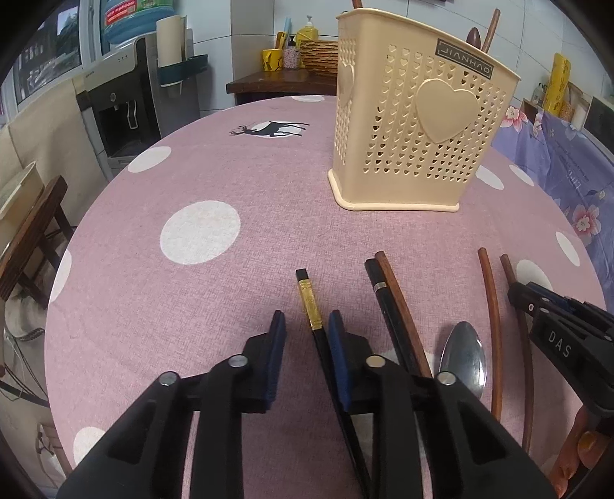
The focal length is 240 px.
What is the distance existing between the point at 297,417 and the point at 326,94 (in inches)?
28.75

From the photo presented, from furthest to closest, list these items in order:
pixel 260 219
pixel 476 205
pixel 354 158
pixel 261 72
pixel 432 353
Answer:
pixel 261 72 → pixel 476 205 → pixel 260 219 → pixel 354 158 → pixel 432 353

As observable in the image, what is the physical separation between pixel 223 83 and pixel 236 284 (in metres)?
0.840

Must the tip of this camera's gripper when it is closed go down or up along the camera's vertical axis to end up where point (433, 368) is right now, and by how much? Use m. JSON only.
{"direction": "down", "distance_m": 0.030}

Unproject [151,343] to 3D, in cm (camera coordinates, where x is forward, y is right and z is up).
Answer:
(11.4, -9.6, -5.3)

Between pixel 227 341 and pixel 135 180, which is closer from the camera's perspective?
pixel 227 341

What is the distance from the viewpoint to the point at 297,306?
13.7 cm

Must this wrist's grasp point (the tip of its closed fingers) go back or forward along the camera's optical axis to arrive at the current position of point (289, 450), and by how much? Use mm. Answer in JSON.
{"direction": "back", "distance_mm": 44}

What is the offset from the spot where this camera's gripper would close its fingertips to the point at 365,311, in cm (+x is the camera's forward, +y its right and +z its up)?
(0.5, 3.5, 0.2)

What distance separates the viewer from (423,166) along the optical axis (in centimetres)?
16.0

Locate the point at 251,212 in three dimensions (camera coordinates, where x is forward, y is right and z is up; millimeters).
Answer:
(185, -45, 37)

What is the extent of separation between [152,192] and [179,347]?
6.86 inches

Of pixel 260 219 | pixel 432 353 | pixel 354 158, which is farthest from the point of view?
pixel 260 219

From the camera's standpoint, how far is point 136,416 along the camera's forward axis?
0.041m

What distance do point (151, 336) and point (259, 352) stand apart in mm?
89

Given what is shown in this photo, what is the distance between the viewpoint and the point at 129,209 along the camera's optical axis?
7.36 inches

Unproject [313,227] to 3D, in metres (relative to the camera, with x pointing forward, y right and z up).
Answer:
(0.176, 0.005, 0.022)

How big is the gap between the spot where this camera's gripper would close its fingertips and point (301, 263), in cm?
4.0

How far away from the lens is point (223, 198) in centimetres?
19.6

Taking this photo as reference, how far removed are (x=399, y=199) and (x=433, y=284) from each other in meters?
0.079

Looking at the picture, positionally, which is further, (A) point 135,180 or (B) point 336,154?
(A) point 135,180

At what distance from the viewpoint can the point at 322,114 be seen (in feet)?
1.114

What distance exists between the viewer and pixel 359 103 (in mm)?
120

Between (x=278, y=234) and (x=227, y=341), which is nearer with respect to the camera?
(x=227, y=341)

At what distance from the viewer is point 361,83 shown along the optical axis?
109 mm

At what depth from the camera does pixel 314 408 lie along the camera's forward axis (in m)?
0.101

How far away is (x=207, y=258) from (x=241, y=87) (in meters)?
0.707
